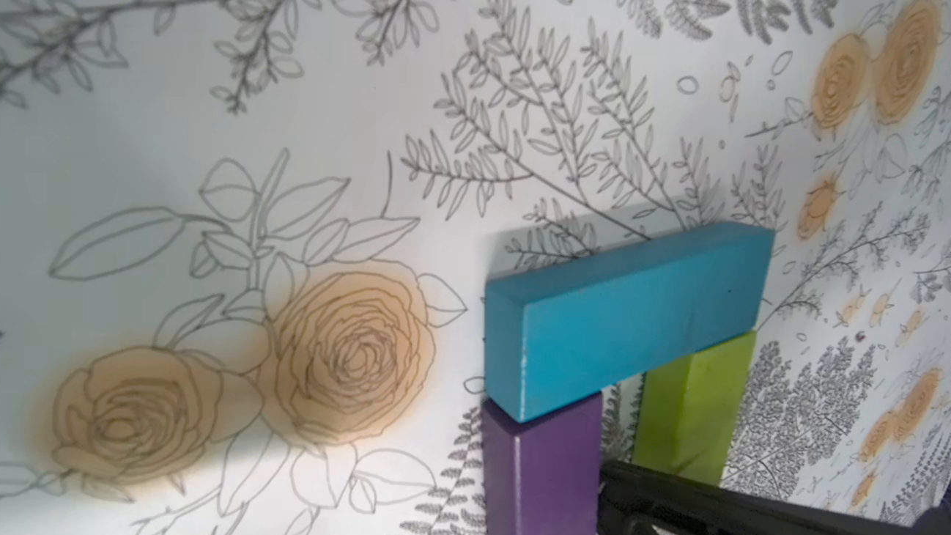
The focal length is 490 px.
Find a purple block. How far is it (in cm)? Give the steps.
Position in the image: (541, 508)
Edge pixels: (485, 506), (597, 501)
Apparent span = √((597 - 485)² + (506 - 501)²) = 112 px
True span ≈ 3.1 cm
Depth = focal length · true span / apparent span = 490 · 3.1 / 112 = 13.6 cm
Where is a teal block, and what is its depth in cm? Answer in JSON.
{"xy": [624, 316], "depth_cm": 12.0}
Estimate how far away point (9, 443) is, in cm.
8.1
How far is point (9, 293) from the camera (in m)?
0.075
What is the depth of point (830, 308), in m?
0.202
